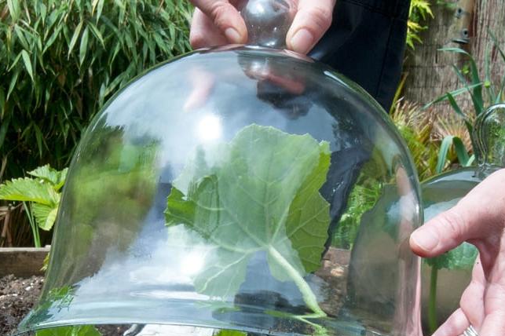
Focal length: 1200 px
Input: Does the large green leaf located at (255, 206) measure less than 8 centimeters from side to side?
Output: No.
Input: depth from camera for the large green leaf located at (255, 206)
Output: About 71.5 centimeters.
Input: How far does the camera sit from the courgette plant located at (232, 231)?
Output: About 71.1 centimeters.
